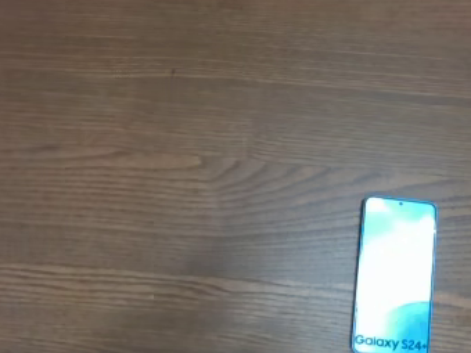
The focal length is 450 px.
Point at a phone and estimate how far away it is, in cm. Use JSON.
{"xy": [399, 220], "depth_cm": 45.4}
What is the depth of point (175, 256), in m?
0.445
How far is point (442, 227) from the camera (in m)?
0.463
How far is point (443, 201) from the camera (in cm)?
46.8
